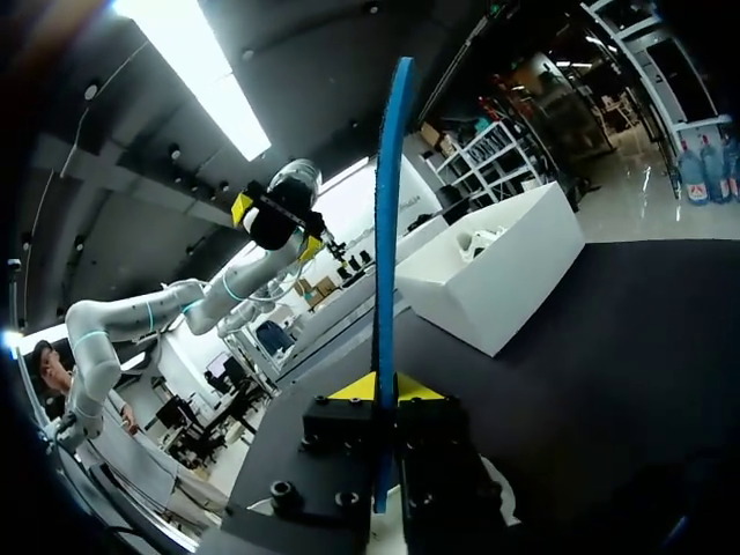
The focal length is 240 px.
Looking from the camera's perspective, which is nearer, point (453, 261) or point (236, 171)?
point (453, 261)

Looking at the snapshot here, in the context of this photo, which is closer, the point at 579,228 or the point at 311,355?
the point at 579,228

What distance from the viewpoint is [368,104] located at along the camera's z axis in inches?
150.55

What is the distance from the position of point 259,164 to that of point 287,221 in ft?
13.927

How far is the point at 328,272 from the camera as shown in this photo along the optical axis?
14.211 feet

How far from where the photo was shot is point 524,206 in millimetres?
441

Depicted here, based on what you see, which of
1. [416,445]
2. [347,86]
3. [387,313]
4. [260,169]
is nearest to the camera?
[416,445]

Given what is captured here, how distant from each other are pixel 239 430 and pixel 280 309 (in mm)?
2703

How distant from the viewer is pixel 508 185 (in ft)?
11.640

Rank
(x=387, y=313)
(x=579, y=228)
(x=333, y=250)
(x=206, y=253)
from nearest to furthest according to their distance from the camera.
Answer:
1. (x=387, y=313)
2. (x=579, y=228)
3. (x=333, y=250)
4. (x=206, y=253)

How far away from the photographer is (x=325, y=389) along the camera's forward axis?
24.63 inches

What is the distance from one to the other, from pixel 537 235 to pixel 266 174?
4.838 metres

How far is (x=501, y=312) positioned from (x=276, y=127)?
13.194 ft

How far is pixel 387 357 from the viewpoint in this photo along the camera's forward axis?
9.5cm

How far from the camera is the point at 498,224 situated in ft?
1.787

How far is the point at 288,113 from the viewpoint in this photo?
276.5 cm

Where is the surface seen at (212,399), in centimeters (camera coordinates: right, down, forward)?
(-397.5, 260.4, 398.3)

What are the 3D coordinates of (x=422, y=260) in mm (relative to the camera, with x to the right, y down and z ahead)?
(96, -66, 662)

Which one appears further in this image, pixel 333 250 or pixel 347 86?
pixel 347 86

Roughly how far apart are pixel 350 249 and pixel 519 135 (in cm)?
320.9

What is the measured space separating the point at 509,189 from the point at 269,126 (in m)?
4.004

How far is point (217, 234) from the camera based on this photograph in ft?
13.450

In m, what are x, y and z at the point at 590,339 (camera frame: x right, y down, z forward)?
(0.245, 0.066, 0.213)
